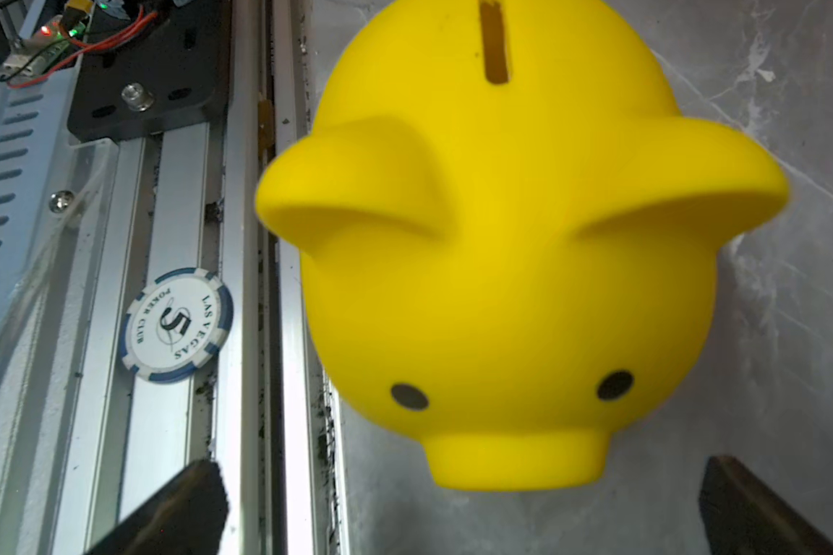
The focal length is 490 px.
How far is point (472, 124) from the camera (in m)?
0.087
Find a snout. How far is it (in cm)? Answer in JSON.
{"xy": [516, 456], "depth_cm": 9.0}
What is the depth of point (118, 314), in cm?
18.5
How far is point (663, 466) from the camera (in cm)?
14.5
